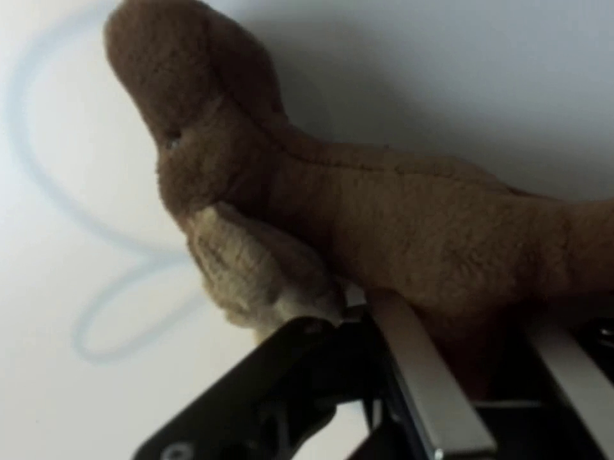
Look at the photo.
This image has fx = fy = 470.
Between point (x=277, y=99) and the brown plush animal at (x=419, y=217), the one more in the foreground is the brown plush animal at (x=419, y=217).
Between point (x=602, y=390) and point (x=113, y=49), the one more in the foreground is point (x=602, y=390).
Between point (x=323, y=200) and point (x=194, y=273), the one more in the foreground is point (x=323, y=200).
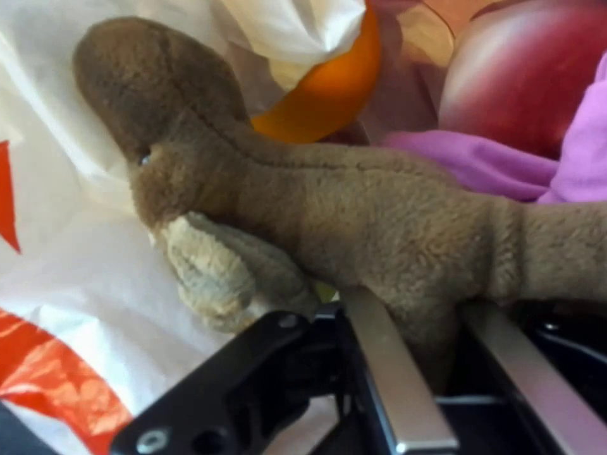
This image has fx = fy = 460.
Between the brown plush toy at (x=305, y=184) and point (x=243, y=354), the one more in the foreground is point (x=243, y=354).
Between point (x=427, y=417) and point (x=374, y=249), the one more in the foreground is point (x=427, y=417).
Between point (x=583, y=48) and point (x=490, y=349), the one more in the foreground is point (x=490, y=349).
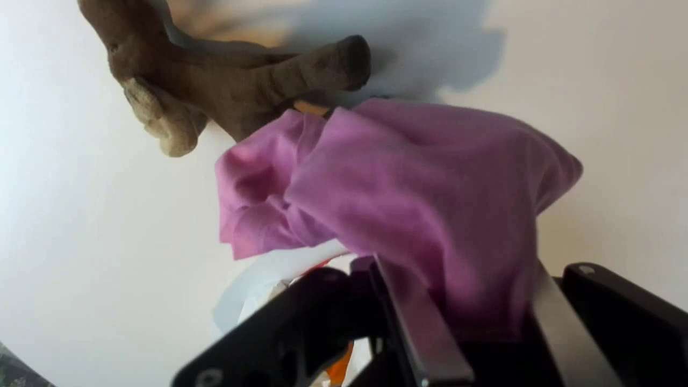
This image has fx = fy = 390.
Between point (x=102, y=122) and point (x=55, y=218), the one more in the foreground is point (x=102, y=122).
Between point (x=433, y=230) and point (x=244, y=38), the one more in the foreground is point (x=433, y=230).
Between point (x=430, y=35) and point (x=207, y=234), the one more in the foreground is point (x=430, y=35).
